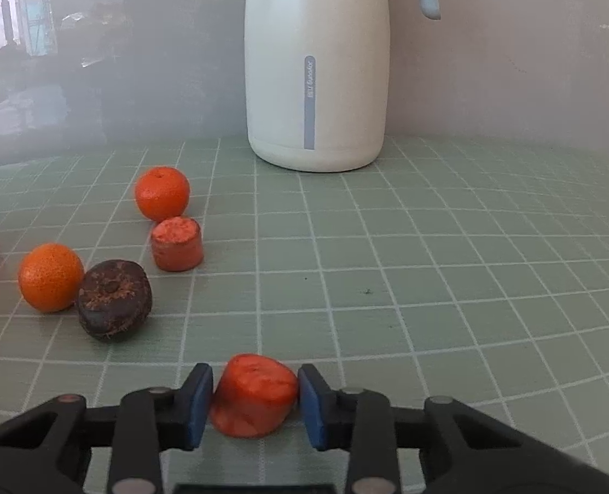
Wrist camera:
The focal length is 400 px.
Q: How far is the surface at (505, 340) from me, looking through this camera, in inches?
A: approx. 7.7 inches
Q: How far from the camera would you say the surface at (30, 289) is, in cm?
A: approx. 18.1 centimetres
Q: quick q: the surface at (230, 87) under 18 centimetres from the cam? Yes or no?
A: no
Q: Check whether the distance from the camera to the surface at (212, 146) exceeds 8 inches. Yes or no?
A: yes
